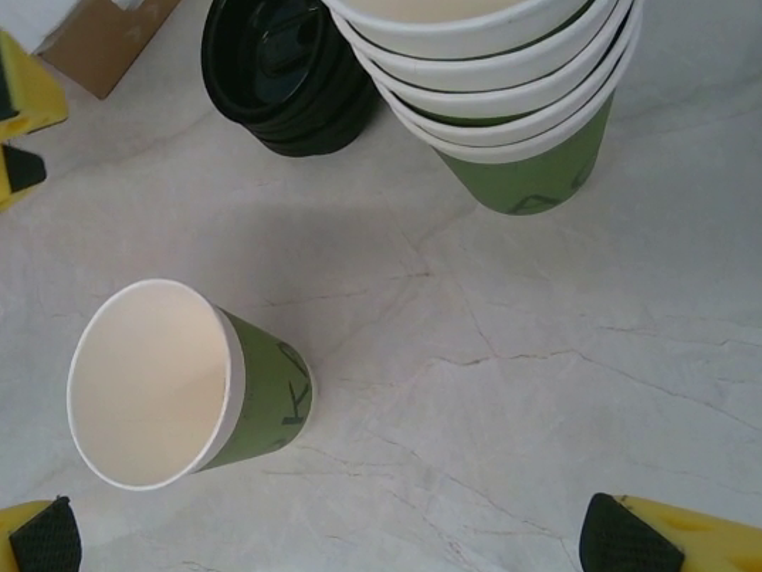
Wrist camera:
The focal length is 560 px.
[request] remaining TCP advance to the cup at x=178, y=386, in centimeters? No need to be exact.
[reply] 17 cm forward.
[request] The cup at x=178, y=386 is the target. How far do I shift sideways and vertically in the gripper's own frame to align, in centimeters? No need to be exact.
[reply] 7 cm left, 9 cm down.
